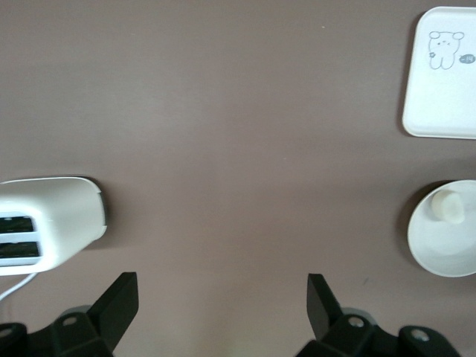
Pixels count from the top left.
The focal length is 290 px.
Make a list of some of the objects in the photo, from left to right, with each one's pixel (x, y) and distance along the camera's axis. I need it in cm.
white rectangular tray: [440, 97]; 52.2 cm
white bowl: [444, 248]; 58.1 cm
white cylindrical object: [447, 205]; 52.5 cm

